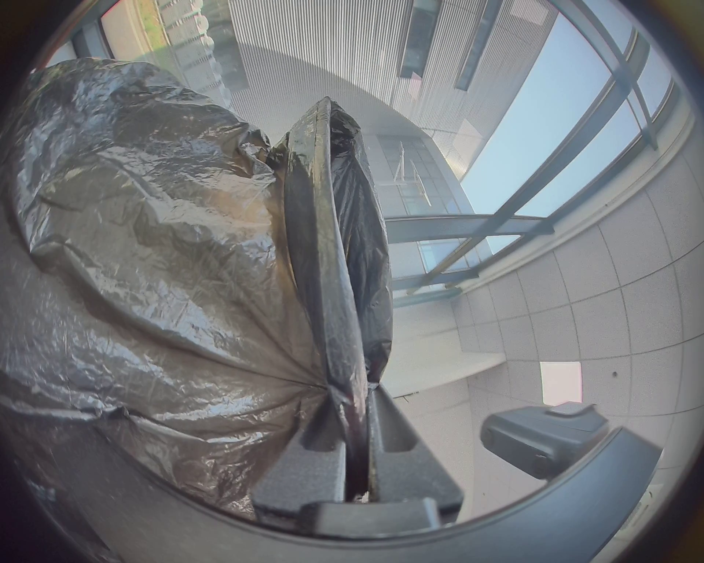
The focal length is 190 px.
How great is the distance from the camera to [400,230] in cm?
120.0

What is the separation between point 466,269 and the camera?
2.691m

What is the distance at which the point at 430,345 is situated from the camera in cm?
328.2

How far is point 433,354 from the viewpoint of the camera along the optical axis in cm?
322.4

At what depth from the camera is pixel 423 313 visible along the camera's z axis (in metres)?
3.488

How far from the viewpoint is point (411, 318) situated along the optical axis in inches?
135.71

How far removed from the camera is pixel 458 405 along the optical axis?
9.787ft
